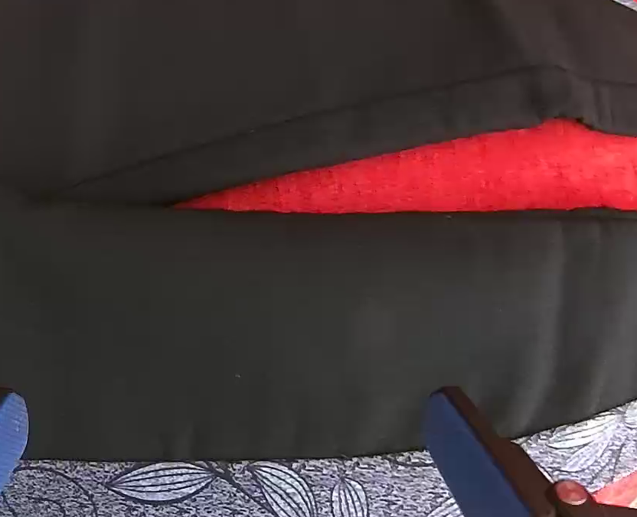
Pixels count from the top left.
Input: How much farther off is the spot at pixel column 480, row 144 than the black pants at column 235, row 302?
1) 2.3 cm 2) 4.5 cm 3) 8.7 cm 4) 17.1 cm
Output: 2
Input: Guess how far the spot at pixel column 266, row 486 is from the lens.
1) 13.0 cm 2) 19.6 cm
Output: 2
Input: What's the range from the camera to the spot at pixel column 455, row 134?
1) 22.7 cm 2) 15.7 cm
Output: 1
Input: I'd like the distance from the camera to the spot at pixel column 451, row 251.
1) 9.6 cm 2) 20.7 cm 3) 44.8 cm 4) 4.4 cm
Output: 2
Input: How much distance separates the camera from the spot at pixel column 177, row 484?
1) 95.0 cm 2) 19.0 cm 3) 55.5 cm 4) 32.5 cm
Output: 2
